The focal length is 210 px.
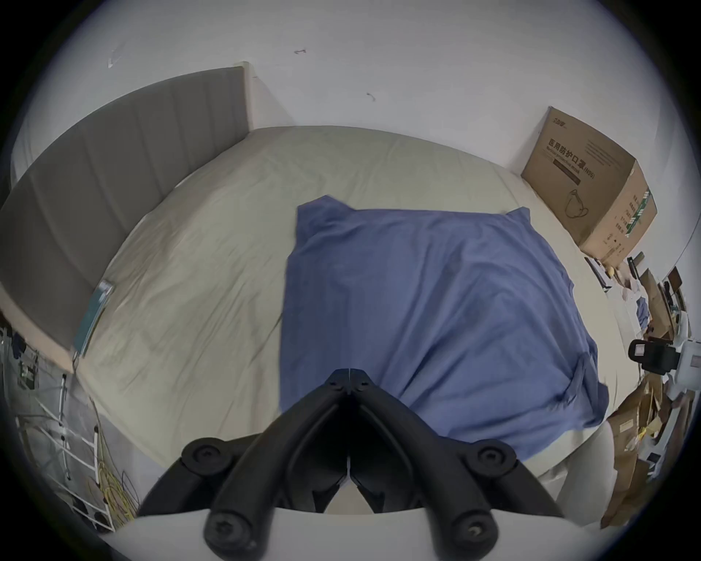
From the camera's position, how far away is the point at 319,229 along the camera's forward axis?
1.087 ft

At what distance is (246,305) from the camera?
24.4 cm

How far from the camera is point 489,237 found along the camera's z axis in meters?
0.369

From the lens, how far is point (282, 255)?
29.8 cm

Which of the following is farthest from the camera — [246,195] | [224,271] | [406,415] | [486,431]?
[246,195]

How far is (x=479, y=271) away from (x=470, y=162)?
0.684m

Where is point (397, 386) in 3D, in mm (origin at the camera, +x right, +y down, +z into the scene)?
(50, 112, 199)

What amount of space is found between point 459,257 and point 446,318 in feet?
0.412

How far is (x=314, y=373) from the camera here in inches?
8.10

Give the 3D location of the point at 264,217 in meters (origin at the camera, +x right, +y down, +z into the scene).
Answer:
(-0.158, -0.116, 0.347)

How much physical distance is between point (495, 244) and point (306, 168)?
18.80 inches

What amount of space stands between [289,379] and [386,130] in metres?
1.043

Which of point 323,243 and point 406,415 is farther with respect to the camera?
point 323,243

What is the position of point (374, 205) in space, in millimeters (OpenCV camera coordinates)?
(48, -152, 394)

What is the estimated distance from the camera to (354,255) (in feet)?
1.017

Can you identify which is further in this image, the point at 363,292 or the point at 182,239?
the point at 182,239

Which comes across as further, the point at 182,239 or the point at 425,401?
the point at 182,239

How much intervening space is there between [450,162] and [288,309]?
76.9 cm

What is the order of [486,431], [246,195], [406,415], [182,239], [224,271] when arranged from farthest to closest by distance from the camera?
[246,195]
[182,239]
[224,271]
[486,431]
[406,415]

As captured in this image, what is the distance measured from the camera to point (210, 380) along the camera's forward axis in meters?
0.184

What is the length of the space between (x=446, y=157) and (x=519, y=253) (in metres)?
0.528

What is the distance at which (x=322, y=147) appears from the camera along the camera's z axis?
58.7cm

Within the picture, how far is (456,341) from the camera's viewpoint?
236 mm
